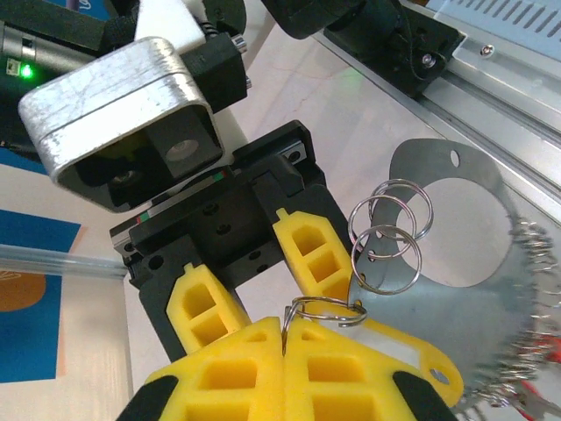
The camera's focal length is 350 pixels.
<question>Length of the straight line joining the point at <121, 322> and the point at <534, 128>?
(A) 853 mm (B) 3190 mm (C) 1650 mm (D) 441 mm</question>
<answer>A</answer>
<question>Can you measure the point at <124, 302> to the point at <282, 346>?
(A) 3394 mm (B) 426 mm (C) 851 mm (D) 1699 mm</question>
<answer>C</answer>
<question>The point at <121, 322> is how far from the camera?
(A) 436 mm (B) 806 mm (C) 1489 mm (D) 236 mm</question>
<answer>B</answer>
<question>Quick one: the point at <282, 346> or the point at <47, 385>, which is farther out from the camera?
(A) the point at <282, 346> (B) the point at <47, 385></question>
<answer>B</answer>
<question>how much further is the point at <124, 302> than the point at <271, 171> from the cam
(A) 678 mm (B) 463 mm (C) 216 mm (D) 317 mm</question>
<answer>A</answer>
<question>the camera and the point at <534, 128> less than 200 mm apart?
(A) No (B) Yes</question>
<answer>A</answer>
